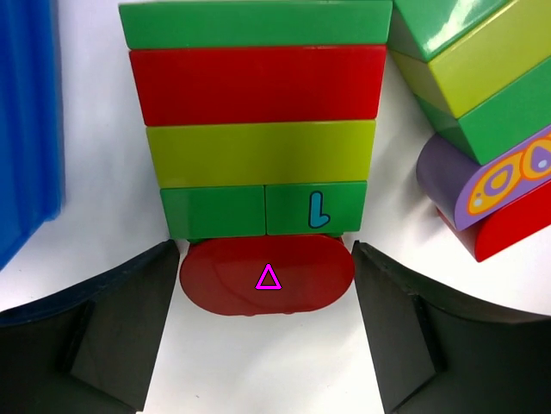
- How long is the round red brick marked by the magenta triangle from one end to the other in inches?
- That's around 2.5 in.
